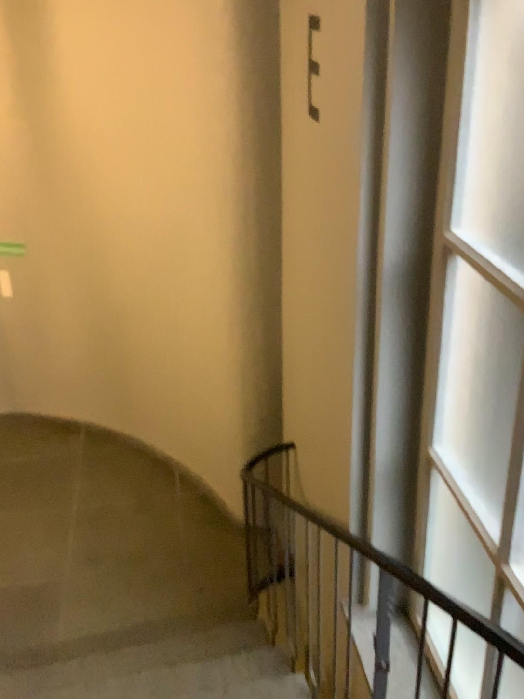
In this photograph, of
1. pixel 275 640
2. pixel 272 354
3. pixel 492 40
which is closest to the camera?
pixel 492 40

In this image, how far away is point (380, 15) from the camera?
7.82ft

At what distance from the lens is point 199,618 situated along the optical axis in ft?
13.8

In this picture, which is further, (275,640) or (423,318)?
(275,640)

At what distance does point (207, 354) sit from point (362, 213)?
2.38 m

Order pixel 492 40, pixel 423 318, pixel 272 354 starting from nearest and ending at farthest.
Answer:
pixel 492 40 → pixel 423 318 → pixel 272 354

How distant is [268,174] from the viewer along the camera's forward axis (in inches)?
162

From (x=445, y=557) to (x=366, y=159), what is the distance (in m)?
1.52

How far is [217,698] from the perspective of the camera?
320 cm

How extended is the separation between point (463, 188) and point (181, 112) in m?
2.25

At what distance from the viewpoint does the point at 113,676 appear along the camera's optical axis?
3577 millimetres

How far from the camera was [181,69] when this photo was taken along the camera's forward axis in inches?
167

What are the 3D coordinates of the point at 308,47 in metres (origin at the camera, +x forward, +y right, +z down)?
(3.08, 0.18, -1.20)

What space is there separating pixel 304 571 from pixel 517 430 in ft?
3.60

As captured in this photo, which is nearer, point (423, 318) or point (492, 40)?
point (492, 40)

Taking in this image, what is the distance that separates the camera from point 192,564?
4.90 metres

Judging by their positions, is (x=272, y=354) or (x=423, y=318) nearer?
(x=423, y=318)

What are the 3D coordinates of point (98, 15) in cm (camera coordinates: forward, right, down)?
(465, -99, -202)

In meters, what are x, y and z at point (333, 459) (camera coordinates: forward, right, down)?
(3.70, 0.34, 0.52)

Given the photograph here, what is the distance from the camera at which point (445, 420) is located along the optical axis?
2.79 meters

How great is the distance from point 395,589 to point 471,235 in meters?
1.21

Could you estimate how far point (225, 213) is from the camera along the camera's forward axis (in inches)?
169

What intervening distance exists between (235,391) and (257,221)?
1.10m
